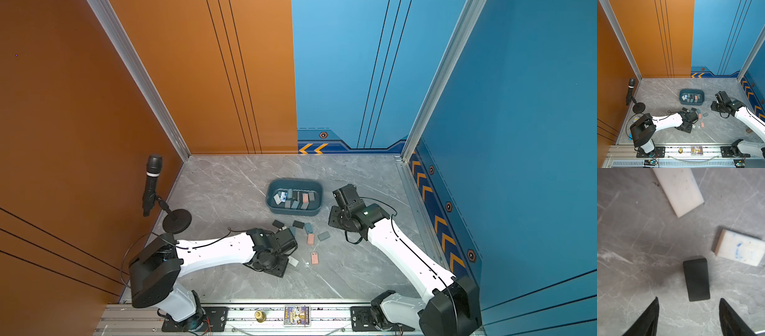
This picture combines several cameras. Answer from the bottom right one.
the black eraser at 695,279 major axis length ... 4.6 centimetres.
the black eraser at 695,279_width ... 2.4 centimetres.
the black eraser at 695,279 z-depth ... 9.8 centimetres.
